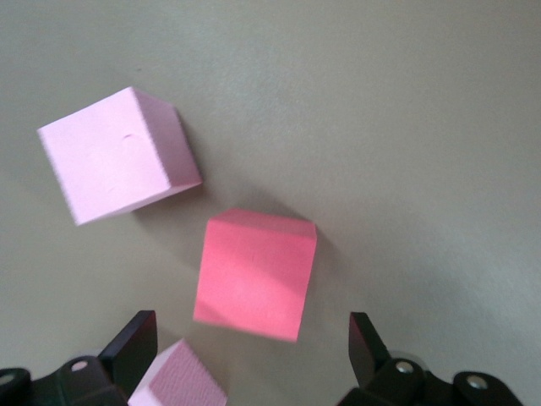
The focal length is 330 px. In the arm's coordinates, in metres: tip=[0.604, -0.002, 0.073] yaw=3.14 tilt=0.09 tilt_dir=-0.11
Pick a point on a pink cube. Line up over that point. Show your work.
Pink cube: at (121, 156)
Where the gripper would land: (257, 317)
Gap right in the image ~ -0.076 m
Gap up in the image ~ 0.090 m
Image right, in the arm's axes = (cos(yaw), sin(yaw)) = (cos(3.14), sin(3.14)) = (-1.000, 0.002)
Image up, in the arm's axes = (-sin(yaw), cos(yaw)) = (-0.002, -1.000)
Move = gap right * image right + gap up * image up = -0.076 * (-1.000, 0.002) + 0.090 * (-0.002, -1.000) = (0.076, -0.090) m
New position = tip + move = (0.604, -0.002) + (0.076, -0.090) = (0.680, -0.092) m
Length of the move = sqrt(0.076**2 + (-0.090)**2) = 0.118 m
Already lined up (within 0.02 m)? 0.118 >= 0.02, so no
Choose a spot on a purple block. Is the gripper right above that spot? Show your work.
Purple block: at (177, 380)
Where the gripper would land: (257, 317)
Gap right in the image ~ -0.062 m
Gap up in the image ~ -0.062 m
Image right, in the arm's axes = (cos(yaw), sin(yaw)) = (cos(3.14), sin(3.14)) = (-1.000, 0.002)
Image up, in the arm's axes = (-sin(yaw), cos(yaw)) = (-0.002, -1.000)
Move = gap right * image right + gap up * image up = -0.062 * (-1.000, 0.002) + (-0.062) * (-0.002, -1.000) = (0.062, 0.062) m
New position = tip + move = (0.604, -0.002) + (0.062, 0.062) = (0.666, 0.060) m
Length of the move = sqrt(0.062**2 + 0.062**2) = 0.088 m
Lined up (within 0.02 m)? 0.088 >= 0.02, so no
